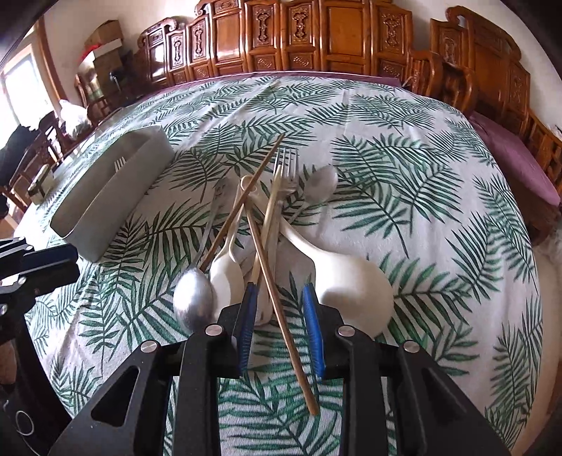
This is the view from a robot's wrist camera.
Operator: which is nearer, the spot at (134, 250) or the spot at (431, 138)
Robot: The spot at (134, 250).
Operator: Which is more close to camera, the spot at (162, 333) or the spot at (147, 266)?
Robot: The spot at (162, 333).
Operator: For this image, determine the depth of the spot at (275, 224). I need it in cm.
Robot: 17.4 cm.
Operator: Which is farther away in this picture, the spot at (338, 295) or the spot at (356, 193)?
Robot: The spot at (356, 193).
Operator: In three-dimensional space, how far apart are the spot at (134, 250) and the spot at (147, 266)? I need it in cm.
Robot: 3.2 cm.
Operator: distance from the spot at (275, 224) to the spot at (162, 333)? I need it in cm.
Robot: 12.9 cm.
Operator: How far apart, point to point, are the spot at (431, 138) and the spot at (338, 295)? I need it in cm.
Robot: 30.9 cm.
